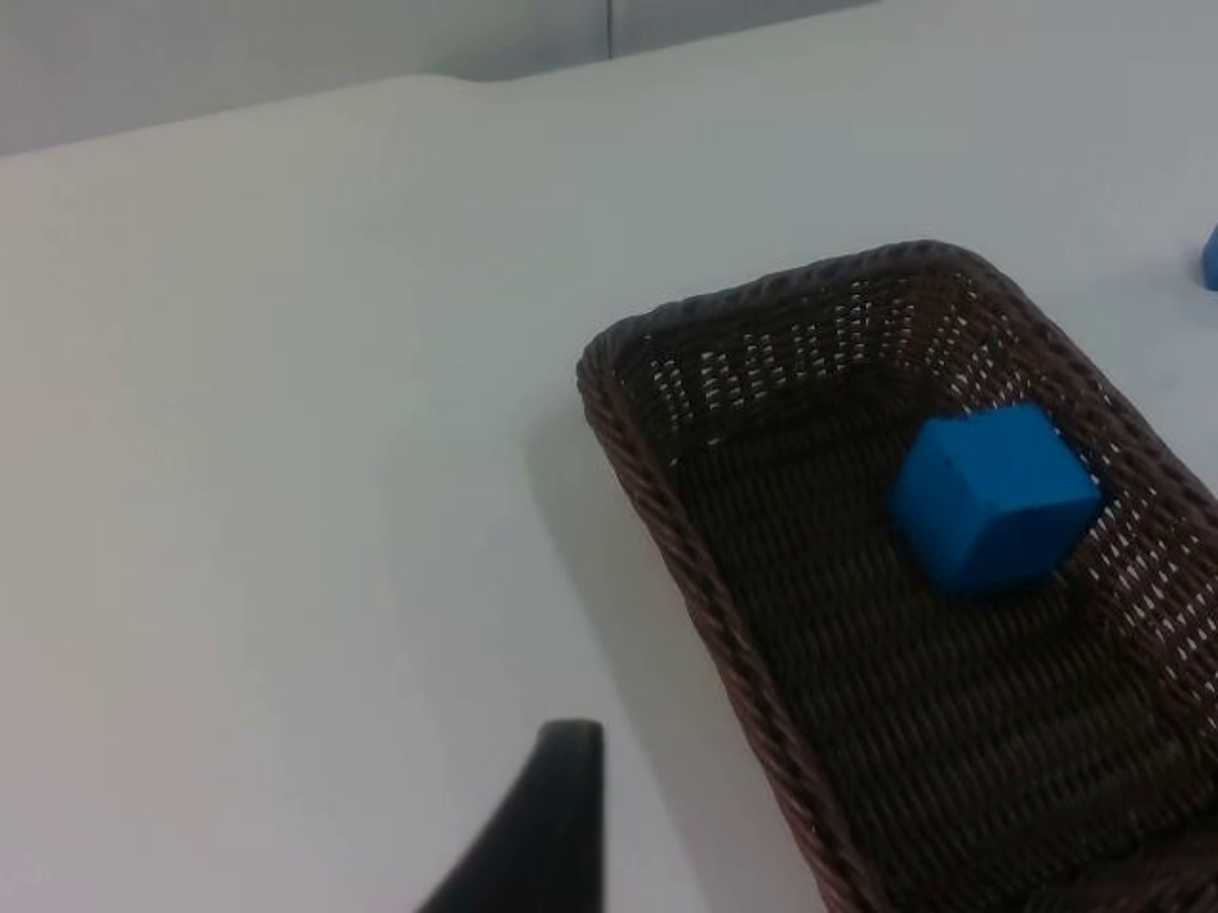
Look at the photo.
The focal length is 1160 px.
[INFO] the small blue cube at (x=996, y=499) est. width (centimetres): 6.9
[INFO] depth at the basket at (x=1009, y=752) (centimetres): 42.5
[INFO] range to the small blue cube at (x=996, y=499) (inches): 16.9
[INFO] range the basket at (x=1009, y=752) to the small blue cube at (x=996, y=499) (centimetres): 9.2
